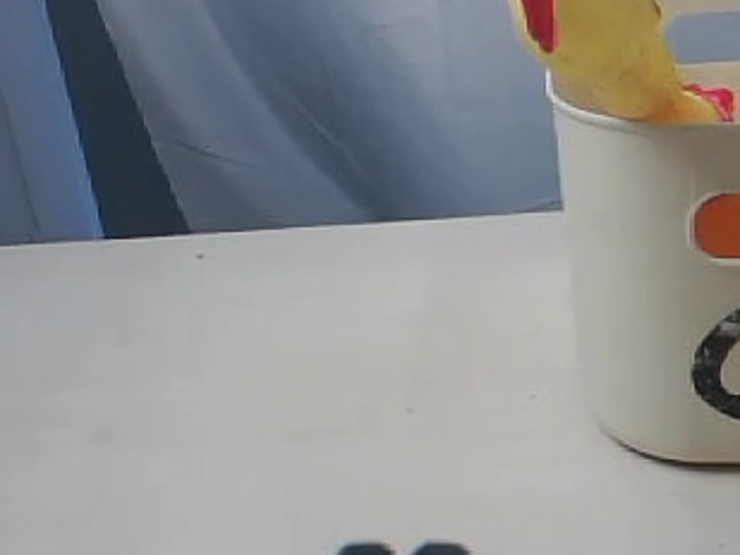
What's the camera's distance to the surface at [118, 223]? Roughly is fine. Answer: Around 106 centimetres.
What's the camera's distance to the surface at [290, 477]? Roughly is fine. Answer: Around 47 centimetres.
What's the camera's distance to the surface at [422, 139]? Roughly is fine. Answer: Around 87 centimetres.
What's the camera's distance to the surface at [683, 443]? Roughly is fine. Answer: Around 44 centimetres.
What's the camera's distance to the surface at [468, 470]? Roughly is fine. Answer: Around 47 centimetres.
What's the camera's distance to the surface at [496, 309]? Roughly is fine. Answer: Around 58 centimetres.
Range to the surface at [717, 58]? Roughly is fine. Answer: Around 65 centimetres.
Q: distance between the surface at [118, 223] and the surface at [468, 470]? Roughly is fine. Answer: Around 67 centimetres.
